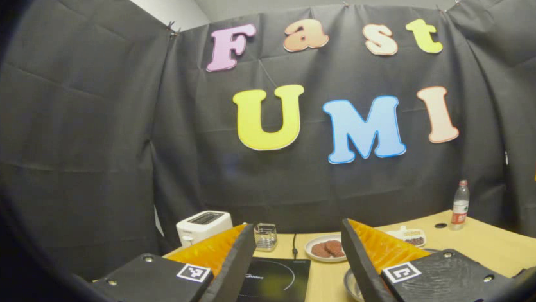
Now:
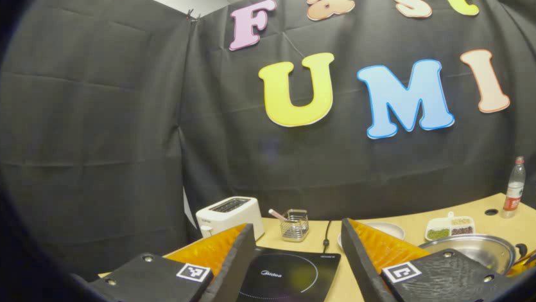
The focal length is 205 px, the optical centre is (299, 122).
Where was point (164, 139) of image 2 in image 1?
[138, 152]
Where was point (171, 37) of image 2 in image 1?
[150, 49]
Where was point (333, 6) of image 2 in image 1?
[308, 39]
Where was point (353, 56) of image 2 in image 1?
[321, 89]
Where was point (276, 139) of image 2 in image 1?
[246, 160]
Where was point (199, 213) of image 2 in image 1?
[179, 224]
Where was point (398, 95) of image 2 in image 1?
[358, 127]
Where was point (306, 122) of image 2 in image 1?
[275, 147]
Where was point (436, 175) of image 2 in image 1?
[389, 195]
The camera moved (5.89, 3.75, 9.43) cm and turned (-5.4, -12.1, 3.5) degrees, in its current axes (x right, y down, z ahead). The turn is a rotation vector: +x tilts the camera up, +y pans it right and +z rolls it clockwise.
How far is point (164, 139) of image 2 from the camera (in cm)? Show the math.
Match in image 1: (138, 152)
Lens distortion: too large to triangulate
Depth ≈ 87.2 cm
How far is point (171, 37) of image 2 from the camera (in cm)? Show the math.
Match in image 1: (150, 49)
Lens distortion: too large to triangulate
Depth ≈ 100.1 cm
